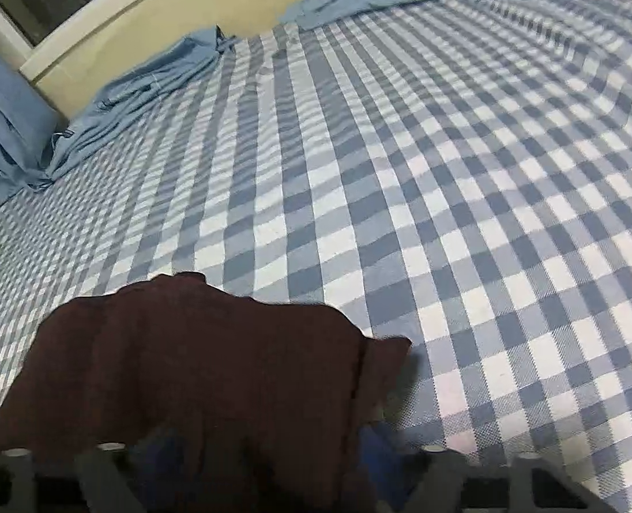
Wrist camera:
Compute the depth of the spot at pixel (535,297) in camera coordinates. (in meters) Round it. Looking through the camera, the spot at pixel (535,297) is about 0.24 meters away.
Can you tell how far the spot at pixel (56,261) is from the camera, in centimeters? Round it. The range from the camera to the spot at pixel (56,261) is 58 centimeters.
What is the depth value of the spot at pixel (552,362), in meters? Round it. From where the picture was taken, the spot at pixel (552,362) is about 0.21 meters away.
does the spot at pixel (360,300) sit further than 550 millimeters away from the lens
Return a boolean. False
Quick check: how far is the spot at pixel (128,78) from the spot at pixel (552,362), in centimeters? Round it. The real-world distance between the spot at pixel (128,78) and the spot at pixel (552,362) is approximately 105 centimeters.
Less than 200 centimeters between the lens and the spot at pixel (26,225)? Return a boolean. True
